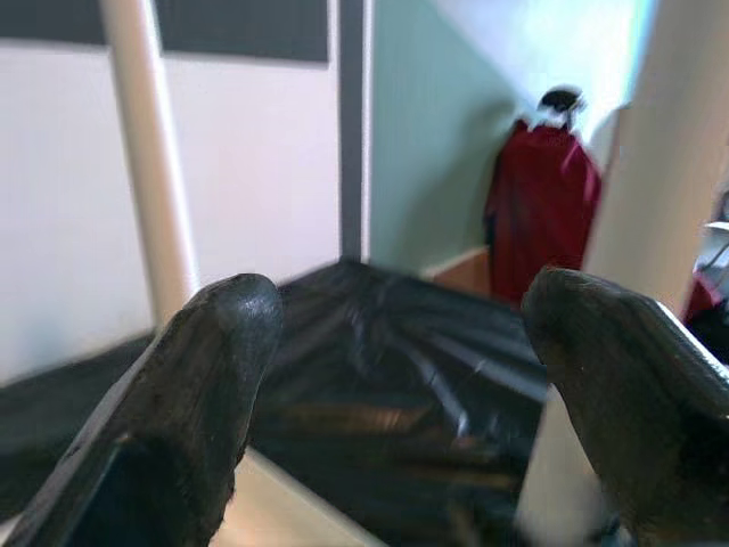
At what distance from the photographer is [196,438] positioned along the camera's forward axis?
61 mm

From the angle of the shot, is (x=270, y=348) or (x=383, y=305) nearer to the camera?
(x=270, y=348)

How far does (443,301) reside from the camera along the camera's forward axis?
2.750 ft

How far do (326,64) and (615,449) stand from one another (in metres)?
0.834

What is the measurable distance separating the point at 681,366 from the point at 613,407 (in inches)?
0.50

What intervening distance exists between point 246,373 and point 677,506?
66mm

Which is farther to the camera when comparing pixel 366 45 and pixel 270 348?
pixel 366 45

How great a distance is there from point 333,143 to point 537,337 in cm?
82.0

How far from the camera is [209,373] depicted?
0.217 ft

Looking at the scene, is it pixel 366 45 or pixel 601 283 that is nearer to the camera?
pixel 601 283

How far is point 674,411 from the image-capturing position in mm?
60

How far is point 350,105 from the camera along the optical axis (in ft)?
2.881

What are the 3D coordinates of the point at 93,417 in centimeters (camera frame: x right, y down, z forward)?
(-3.6, 1.9, 5.9)

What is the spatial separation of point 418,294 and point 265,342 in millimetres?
790

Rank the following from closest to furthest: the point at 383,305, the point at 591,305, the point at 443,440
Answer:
the point at 591,305, the point at 443,440, the point at 383,305

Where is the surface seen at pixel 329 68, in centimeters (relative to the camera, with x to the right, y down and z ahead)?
(-7.4, -36.9, 82.4)

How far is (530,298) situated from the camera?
0.101m

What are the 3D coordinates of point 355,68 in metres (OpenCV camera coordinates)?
(-0.028, -0.388, 0.868)

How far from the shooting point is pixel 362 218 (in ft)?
3.189

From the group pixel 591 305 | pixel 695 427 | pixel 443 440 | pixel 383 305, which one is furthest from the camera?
pixel 383 305

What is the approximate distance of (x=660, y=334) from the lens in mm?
67

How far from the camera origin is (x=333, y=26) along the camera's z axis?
81.6cm
